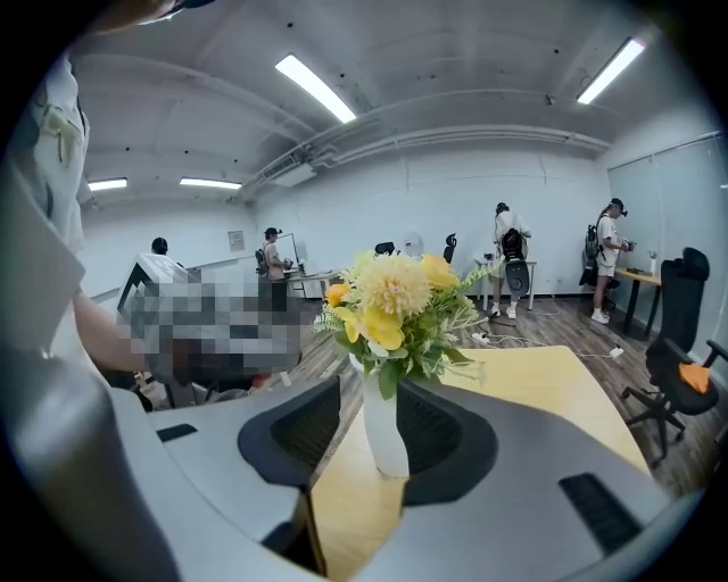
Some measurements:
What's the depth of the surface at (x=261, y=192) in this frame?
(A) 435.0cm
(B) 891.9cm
A
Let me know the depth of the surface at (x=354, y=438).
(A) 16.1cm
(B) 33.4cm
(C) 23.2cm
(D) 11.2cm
B
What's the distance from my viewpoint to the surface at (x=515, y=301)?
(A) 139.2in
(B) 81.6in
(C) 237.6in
B
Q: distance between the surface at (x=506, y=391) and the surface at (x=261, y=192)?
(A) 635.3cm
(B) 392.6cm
A
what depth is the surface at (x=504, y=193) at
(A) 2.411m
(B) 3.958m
A
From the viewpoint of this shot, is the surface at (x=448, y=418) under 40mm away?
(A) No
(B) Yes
A
